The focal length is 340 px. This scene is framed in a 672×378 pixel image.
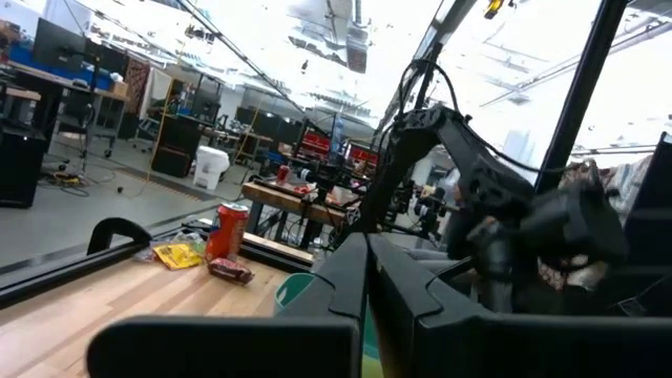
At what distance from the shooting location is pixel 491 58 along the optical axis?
4.341m

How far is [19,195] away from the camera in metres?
2.659

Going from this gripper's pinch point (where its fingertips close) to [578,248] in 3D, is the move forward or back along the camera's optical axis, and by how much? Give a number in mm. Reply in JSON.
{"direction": "forward", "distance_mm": 192}

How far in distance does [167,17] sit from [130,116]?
157.0 cm

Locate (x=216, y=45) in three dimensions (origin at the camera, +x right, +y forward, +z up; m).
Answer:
(-1.839, 5.132, 2.218)

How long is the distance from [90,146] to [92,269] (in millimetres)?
5894

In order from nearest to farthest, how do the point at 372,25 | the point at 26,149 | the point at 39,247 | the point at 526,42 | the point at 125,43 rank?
the point at 39,247
the point at 26,149
the point at 526,42
the point at 372,25
the point at 125,43

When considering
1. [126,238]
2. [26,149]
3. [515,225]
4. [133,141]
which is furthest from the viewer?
[133,141]

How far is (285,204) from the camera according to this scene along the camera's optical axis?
186.3 centimetres

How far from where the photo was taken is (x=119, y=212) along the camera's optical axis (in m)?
3.252

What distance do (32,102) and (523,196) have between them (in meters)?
4.191

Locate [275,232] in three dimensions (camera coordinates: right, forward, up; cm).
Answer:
(-55.9, 305.3, -36.5)

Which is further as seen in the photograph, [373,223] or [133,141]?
[133,141]

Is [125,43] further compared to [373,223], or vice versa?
[125,43]

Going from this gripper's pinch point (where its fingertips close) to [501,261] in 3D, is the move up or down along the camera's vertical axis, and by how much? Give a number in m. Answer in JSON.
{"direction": "down", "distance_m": 0.054}

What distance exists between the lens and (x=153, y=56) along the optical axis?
16.790 feet

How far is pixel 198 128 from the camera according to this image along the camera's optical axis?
17.385ft

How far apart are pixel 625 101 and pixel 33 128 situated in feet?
18.667

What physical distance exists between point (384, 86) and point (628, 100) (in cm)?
286.2

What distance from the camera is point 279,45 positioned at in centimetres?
516.3

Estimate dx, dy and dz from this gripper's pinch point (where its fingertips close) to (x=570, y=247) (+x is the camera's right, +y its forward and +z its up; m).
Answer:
(0.201, 0.197, -0.031)

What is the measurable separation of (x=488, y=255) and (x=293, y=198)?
5.215ft

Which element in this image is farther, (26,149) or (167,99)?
(167,99)

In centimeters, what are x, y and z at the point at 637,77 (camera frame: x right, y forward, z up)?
(287.9, 323.3, 110.1)

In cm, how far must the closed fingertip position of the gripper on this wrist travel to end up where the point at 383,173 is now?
56.5

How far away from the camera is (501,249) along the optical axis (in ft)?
1.181

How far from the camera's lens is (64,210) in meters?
2.913
